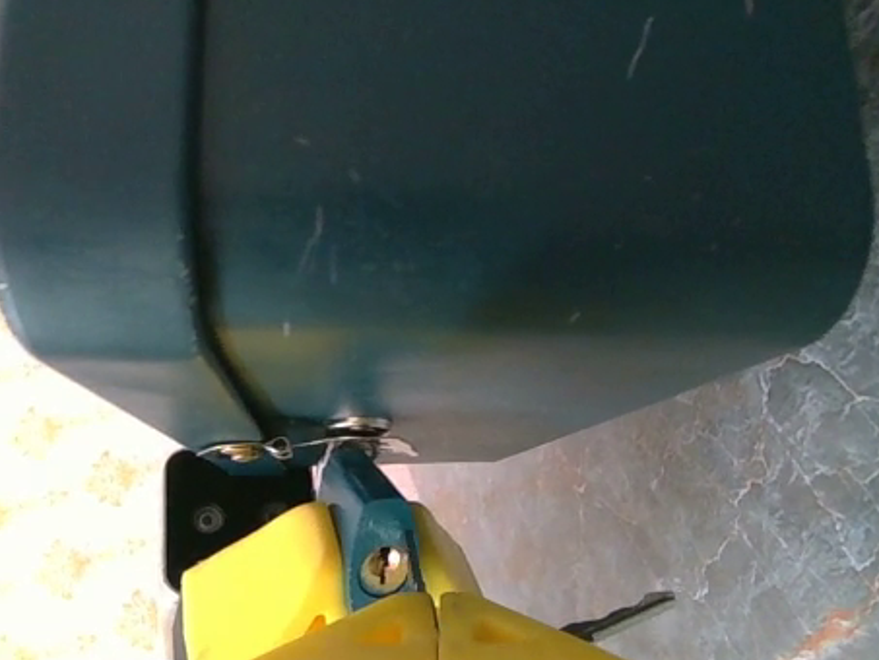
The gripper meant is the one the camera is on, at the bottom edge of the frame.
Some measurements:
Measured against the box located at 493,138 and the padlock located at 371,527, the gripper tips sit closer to the padlock.
